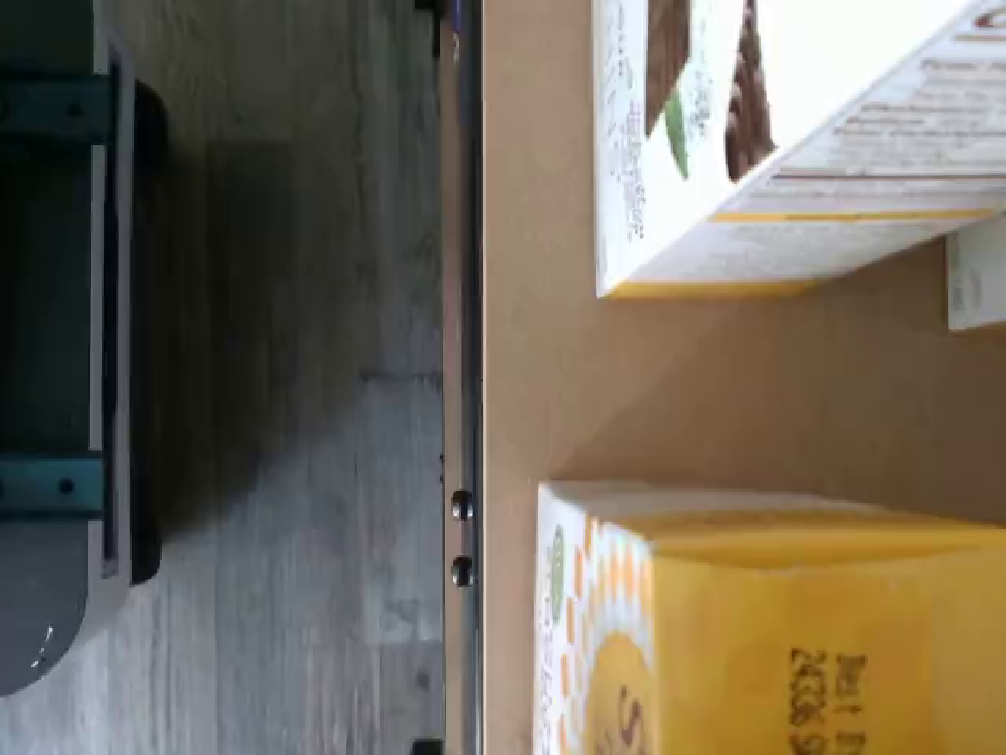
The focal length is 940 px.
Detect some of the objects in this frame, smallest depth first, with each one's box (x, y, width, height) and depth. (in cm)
yellow cardboard box: [534, 483, 472, 272], 11.0 cm
white cardboard box: [593, 0, 413, 296], 12.8 cm

